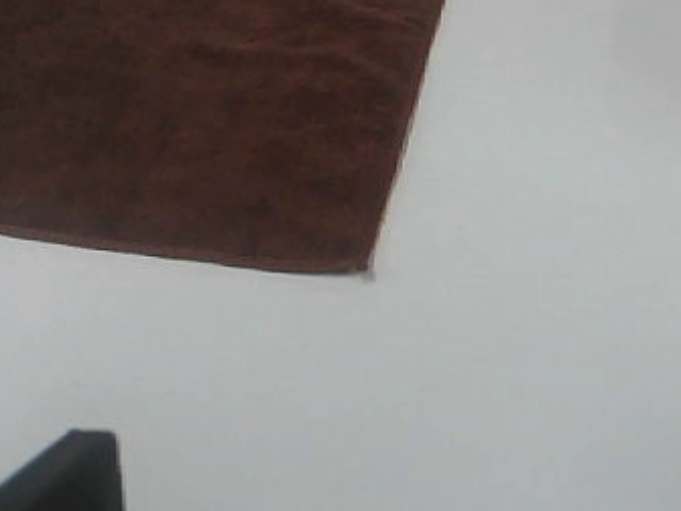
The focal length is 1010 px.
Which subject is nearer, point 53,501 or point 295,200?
point 53,501

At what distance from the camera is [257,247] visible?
0.459 metres

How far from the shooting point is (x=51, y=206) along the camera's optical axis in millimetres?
483

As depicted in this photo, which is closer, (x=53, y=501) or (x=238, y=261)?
(x=53, y=501)

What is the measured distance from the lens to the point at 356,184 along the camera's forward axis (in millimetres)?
479

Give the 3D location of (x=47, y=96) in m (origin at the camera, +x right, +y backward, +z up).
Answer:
(-0.148, -0.530, 0.081)

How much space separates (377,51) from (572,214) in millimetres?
147

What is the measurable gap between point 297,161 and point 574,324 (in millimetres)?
155

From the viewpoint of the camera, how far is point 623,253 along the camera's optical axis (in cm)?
44.3

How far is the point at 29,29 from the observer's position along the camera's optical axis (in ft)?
1.853

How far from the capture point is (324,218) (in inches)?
18.37

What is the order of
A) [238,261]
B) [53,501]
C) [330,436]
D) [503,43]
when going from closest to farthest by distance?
[53,501] → [330,436] → [238,261] → [503,43]

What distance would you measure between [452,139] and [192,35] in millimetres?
159

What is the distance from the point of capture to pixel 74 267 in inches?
18.14

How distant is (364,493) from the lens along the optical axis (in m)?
0.381

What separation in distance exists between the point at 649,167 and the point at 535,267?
0.274 feet

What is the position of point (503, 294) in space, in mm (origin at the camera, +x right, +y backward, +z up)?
(70, -434, -17)

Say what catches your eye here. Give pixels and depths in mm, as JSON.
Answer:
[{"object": "towel", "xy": [125, 39], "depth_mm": 555}]
